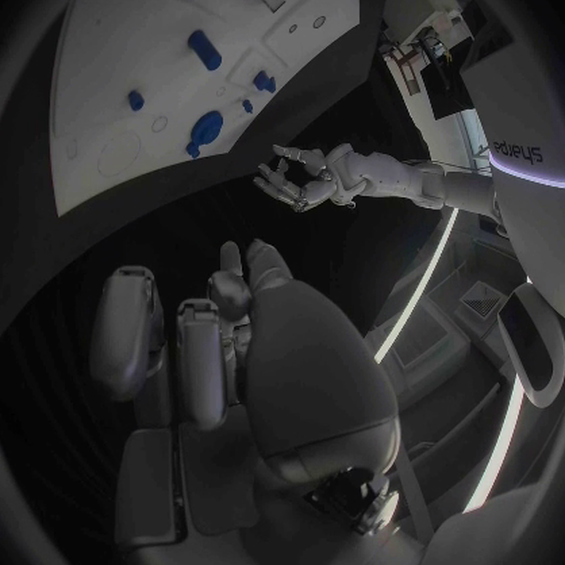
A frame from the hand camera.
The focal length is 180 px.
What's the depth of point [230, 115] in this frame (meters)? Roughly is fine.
0.28 meters

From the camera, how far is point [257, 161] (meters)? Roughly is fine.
0.65 meters

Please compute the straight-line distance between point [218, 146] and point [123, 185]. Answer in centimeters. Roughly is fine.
22 centimeters

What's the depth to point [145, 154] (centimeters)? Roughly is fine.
19 centimeters

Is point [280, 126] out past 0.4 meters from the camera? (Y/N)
Y

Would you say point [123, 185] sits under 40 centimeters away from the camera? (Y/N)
Y

